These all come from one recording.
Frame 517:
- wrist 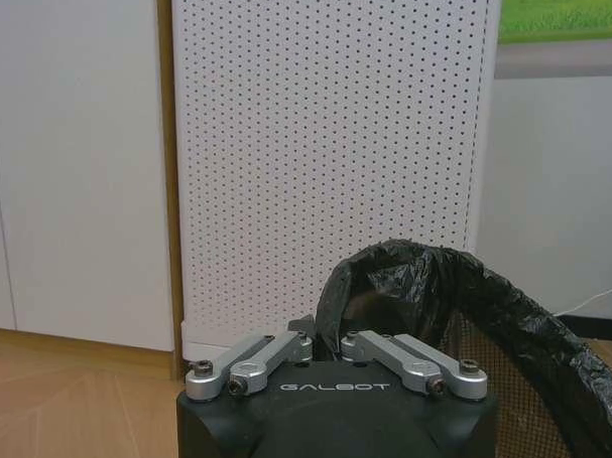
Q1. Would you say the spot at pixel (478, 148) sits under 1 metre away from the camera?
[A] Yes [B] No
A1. [A] Yes

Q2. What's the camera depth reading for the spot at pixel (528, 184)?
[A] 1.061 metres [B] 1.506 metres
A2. [A] 1.061 metres

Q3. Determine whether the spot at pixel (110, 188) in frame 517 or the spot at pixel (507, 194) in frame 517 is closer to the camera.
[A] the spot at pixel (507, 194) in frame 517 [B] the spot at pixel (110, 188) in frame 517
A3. [B] the spot at pixel (110, 188) in frame 517

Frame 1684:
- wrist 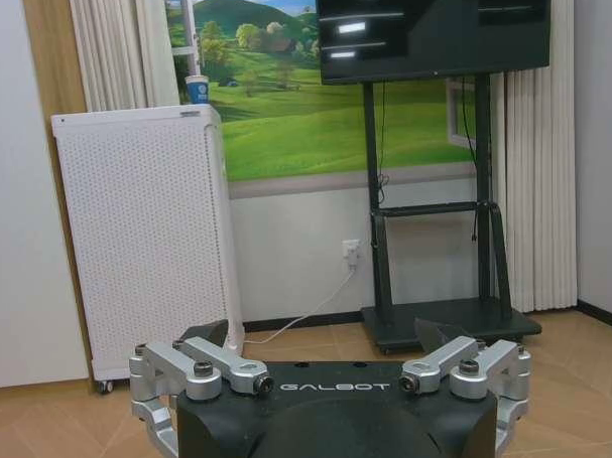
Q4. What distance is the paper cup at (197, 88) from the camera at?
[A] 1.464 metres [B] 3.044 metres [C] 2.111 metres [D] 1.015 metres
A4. [A] 1.464 metres

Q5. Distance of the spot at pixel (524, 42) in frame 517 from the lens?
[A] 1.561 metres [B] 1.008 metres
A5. [B] 1.008 metres

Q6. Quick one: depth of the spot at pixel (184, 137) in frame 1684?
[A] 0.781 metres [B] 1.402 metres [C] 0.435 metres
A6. [B] 1.402 metres

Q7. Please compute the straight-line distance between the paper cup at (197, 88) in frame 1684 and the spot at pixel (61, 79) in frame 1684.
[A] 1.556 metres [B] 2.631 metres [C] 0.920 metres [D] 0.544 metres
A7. [D] 0.544 metres

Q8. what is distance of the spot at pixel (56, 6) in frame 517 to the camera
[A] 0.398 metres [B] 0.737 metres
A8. [B] 0.737 metres

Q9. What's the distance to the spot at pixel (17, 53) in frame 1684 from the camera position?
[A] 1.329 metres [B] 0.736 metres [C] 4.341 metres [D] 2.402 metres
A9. [A] 1.329 metres

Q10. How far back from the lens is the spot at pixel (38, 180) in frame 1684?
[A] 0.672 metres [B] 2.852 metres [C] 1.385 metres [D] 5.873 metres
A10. [C] 1.385 metres

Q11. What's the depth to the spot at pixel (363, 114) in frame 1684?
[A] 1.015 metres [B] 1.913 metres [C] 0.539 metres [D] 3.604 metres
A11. [B] 1.913 metres

